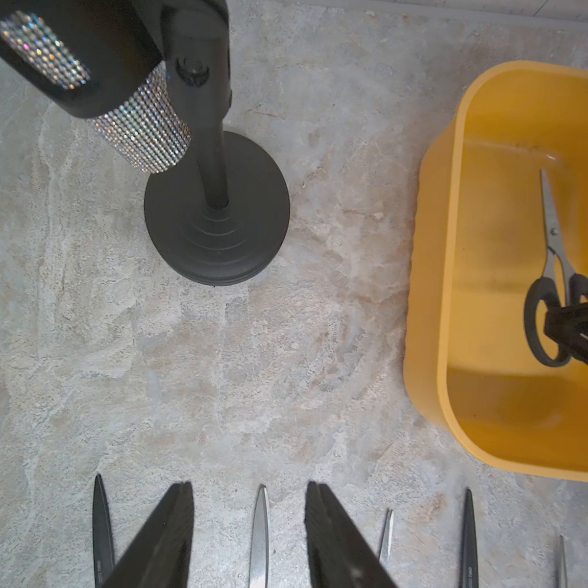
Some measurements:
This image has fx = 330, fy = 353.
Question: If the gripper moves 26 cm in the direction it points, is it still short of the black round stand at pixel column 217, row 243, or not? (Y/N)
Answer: N.

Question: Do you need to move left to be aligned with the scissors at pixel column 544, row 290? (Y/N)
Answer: N.

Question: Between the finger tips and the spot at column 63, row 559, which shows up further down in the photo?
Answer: The spot at column 63, row 559.

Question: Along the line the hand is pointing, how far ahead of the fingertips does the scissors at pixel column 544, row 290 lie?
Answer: 13.6 cm.

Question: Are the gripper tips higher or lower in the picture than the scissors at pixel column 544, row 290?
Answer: Lower.

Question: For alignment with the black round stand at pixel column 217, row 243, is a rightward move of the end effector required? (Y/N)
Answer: N.

